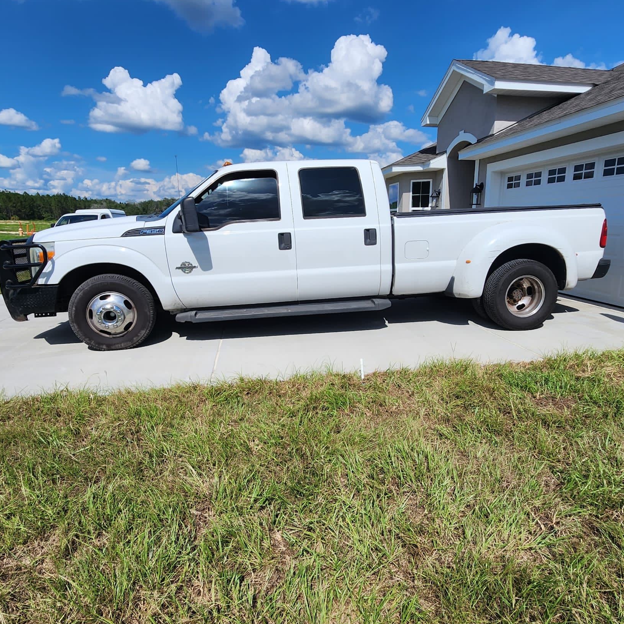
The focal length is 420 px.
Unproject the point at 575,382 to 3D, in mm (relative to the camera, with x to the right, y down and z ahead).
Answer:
(2234, 591, 3505)

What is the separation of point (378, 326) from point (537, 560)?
377cm

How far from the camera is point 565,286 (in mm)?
5244

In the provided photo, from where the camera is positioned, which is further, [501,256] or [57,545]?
[501,256]

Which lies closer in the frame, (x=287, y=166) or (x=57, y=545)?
(x=57, y=545)

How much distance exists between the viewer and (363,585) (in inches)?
72.1

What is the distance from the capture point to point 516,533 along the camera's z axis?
204cm

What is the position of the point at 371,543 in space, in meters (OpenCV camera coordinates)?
(0.28, 1.10, 2.02)

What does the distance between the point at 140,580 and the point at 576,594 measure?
186 centimetres

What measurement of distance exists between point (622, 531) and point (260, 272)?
3.79 m

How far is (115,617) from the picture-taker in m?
1.76

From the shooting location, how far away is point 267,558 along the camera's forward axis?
6.47 ft

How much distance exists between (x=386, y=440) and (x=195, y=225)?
295 cm

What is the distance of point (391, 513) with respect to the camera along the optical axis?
2184 millimetres

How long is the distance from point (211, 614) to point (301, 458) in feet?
3.31

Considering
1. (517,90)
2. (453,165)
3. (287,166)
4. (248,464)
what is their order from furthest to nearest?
(453,165)
(517,90)
(287,166)
(248,464)

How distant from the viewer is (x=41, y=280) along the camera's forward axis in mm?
4657

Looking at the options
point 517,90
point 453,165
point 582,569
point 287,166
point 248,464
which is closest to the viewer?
point 582,569

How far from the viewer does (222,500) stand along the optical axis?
2302 mm

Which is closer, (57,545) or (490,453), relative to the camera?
(57,545)

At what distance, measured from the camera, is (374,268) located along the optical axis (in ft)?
16.1

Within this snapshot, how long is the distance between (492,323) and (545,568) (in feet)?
13.3

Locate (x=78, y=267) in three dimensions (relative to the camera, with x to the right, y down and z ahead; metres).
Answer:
(-2.57, -0.50, 4.71)
